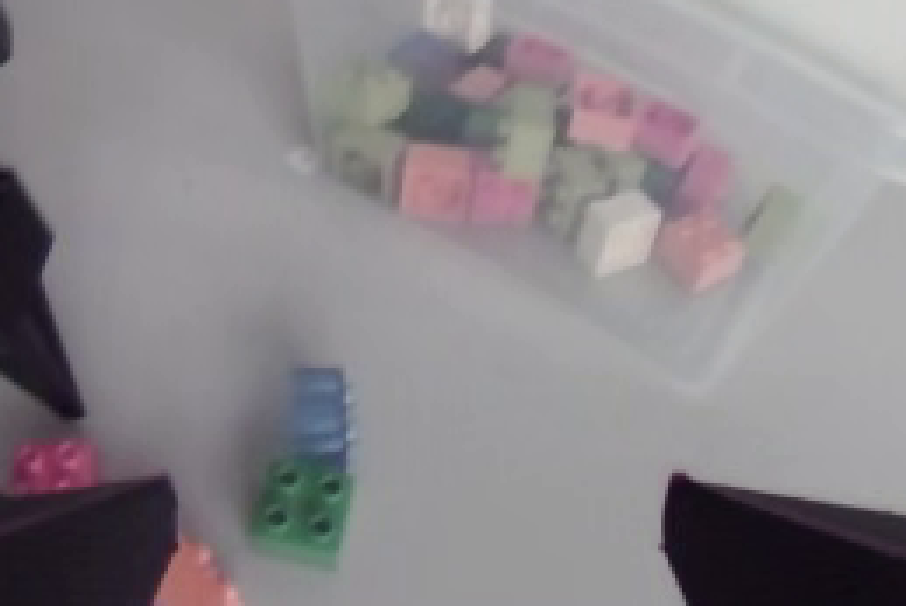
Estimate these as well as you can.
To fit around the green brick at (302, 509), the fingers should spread 32 millimetres.
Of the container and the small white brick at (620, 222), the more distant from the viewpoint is the small white brick.
